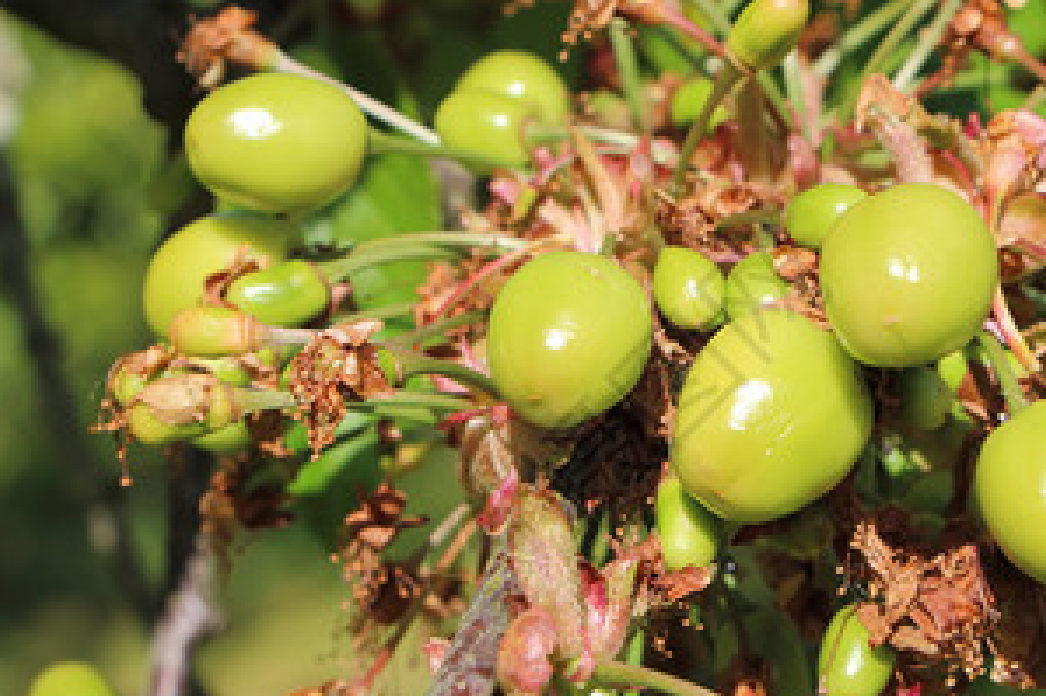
- Say the depth of the unripe green fruit located at column 767, row 417. In cm, please.
- 14.5 cm.
- distance from camera to pixel column 484, row 141? In cm, please.
- 17.9 cm.
- Judging from the image, how far is the unripe green fruit located at column 767, row 417 from pixel column 498, row 456? In cm, please.
- 2.2 cm.
- Tell me the distance from the camera to pixel column 498, row 456. In cm, please.
- 15.9 cm.
